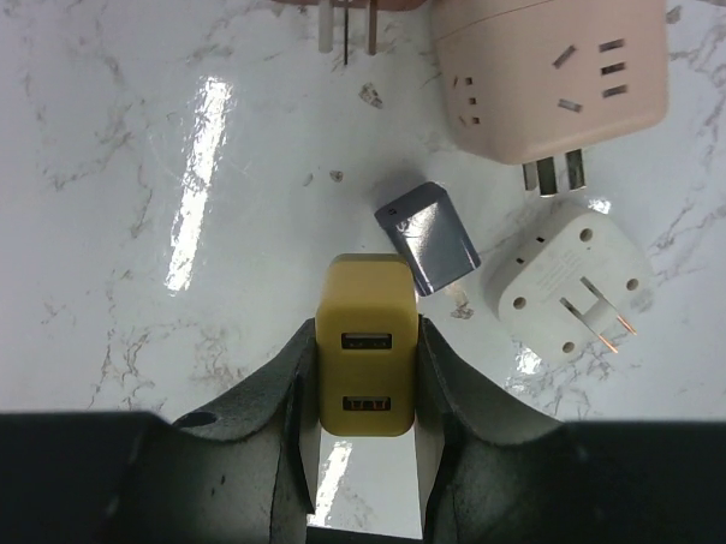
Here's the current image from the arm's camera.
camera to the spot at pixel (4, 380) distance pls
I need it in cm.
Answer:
It's 20.4 centimeters away.
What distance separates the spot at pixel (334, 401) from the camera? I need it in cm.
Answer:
About 12.3 centimeters.
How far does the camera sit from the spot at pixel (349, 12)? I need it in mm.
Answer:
It's roughly 173 millimeters from the lens.
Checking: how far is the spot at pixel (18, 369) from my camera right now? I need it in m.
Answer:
Looks like 0.203 meters.
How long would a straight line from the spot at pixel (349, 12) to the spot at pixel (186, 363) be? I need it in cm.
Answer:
My estimate is 16.0 centimeters.
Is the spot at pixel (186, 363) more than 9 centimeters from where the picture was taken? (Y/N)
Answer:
Y
